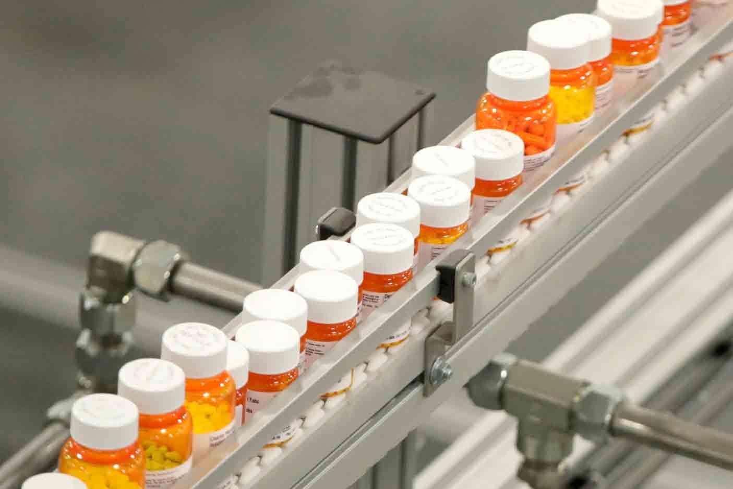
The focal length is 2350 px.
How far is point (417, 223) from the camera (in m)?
1.479
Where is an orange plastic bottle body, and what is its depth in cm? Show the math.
Location: (635, 68)
Edge pixels: (634, 40), (636, 132)
Size in the image = √((636 - 634)² + (132 - 40)²) = 92 px
True size ≈ 6.5 cm
Depth = focal length · true size / size in the image = 2350 · 6.5 / 92 = 166.0 cm
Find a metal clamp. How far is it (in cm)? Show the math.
Location: (460, 320)
Edge pixels: (428, 395), (466, 250)
Size in the image = √((466 - 428)² + (395 - 250)²) = 150 px
True size ≈ 9.4 cm
Depth = focal length · true size / size in the image = 2350 · 9.4 / 150 = 147.3 cm
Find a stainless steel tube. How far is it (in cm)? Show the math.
Location: (210, 286)
Edge pixels: (172, 276), (258, 289)
Size in the image = √((258 - 172)² + (289 - 276)²) = 87 px
True size ≈ 6.2 cm
Depth = focal length · true size / size in the image = 2350 · 6.2 / 87 = 167.5 cm
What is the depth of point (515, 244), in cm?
155.7
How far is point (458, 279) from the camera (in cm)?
144.6
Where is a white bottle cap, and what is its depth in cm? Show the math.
Location: (104, 421)
Edge pixels: (71, 419), (137, 425)
Size in the image = √((137 - 71)² + (425 - 419)²) = 66 px
True size ≈ 3.7 cm
Depth = focal length · true size / size in the image = 2350 · 3.7 / 66 = 131.7 cm
